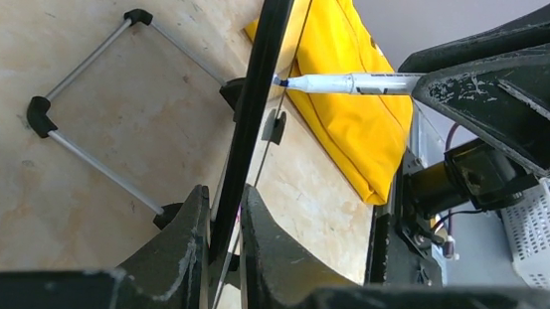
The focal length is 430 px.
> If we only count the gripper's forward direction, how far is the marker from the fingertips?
61 millimetres.
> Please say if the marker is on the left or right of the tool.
Right.
